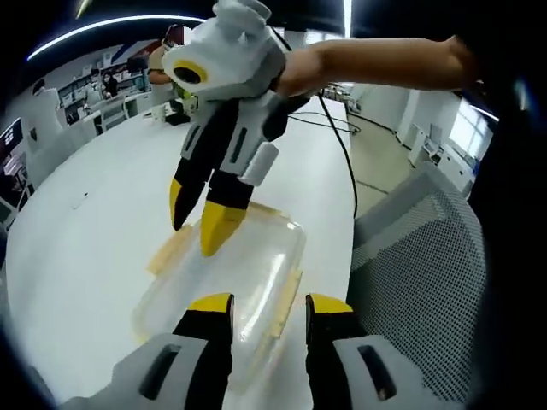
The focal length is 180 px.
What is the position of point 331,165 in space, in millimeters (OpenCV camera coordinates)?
(154, -117, 433)

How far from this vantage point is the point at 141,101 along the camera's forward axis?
2.015 metres

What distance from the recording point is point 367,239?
0.272 metres

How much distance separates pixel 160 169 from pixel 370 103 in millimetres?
5241

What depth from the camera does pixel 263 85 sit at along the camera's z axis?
9.8 cm

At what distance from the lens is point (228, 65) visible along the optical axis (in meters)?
0.076

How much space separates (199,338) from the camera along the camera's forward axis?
0.055 m

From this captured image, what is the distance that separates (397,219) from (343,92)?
3358 mm

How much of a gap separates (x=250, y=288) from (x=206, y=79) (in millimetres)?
211

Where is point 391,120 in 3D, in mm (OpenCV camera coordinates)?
(3385, -2567, 3769)

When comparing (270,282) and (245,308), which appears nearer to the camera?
(245,308)

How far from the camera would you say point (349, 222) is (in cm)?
29.6

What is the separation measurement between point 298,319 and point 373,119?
5.448 meters

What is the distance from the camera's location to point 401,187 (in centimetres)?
21.7

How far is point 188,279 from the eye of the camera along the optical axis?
0.195 metres

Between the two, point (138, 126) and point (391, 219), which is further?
point (138, 126)

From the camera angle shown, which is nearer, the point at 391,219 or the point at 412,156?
the point at 391,219

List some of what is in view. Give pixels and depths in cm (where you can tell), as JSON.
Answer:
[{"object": "cable", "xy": [345, 154]}, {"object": "white table", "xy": [94, 231]}, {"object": "mesh chair", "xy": [419, 265]}, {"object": "container", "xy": [229, 272], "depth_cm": 21.3}]
